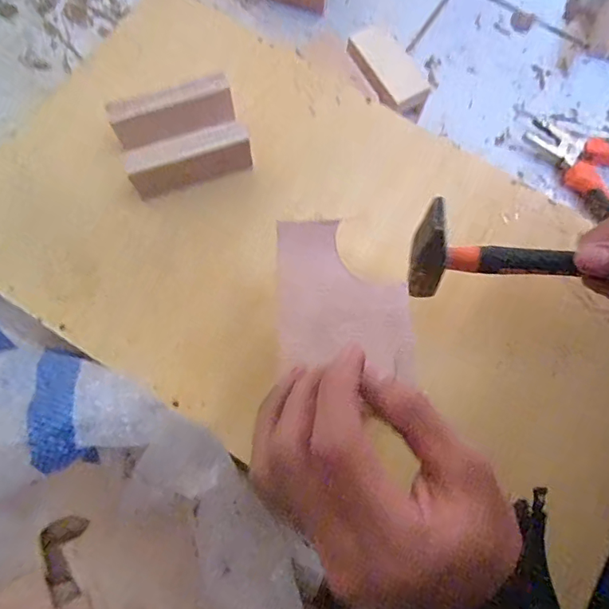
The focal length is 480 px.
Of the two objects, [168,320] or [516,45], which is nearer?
[168,320]

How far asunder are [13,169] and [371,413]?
361 millimetres

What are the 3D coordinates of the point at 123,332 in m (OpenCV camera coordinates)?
(-0.133, 0.020, 0.350)

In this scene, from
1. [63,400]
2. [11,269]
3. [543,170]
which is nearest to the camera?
[63,400]

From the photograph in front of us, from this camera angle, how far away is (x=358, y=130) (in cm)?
39.9

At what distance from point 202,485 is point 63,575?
20.6 cm

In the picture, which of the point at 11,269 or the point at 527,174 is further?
the point at 527,174

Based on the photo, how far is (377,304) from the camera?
0.859ft

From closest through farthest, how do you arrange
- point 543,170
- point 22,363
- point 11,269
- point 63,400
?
point 63,400, point 22,363, point 11,269, point 543,170

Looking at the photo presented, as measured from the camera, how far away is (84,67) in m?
0.413

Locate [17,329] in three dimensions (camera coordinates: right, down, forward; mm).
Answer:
(-218, 19, 361)

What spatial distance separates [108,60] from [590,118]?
0.520m

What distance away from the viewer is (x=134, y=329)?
35.0cm

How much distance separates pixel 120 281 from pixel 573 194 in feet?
1.556

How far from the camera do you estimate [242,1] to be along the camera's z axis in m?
0.584

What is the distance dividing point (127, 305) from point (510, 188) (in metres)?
0.317

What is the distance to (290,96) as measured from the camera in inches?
15.79

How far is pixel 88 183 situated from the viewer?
0.379 m

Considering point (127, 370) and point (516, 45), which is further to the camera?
point (516, 45)

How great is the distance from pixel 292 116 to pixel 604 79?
1.353ft

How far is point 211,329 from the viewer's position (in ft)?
1.133

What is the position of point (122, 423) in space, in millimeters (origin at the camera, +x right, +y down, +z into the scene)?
(-104, 68, 273)

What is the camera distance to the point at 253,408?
0.326 metres
